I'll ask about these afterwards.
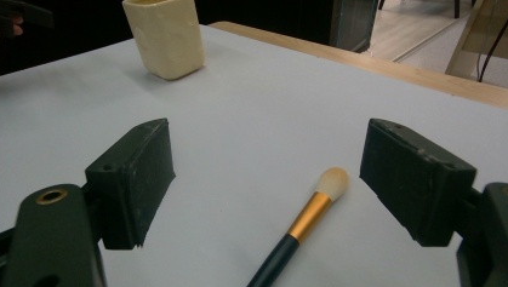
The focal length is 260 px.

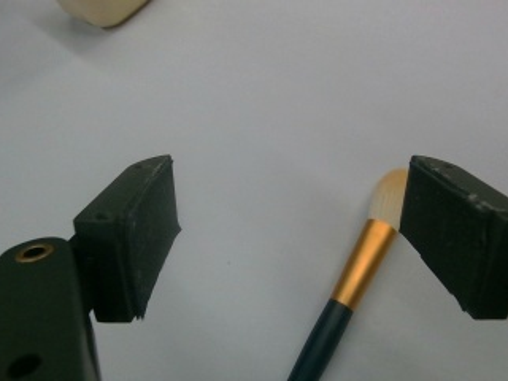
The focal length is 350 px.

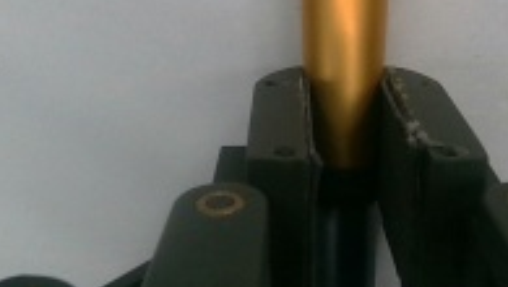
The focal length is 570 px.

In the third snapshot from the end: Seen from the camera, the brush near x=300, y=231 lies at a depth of 18.3 cm.
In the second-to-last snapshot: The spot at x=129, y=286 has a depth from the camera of 7.6 cm.
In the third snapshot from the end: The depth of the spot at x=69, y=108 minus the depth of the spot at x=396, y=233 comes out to 18.4 cm.
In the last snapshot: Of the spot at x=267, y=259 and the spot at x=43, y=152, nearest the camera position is the spot at x=267, y=259.
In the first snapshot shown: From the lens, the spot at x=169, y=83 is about 40.9 cm away.
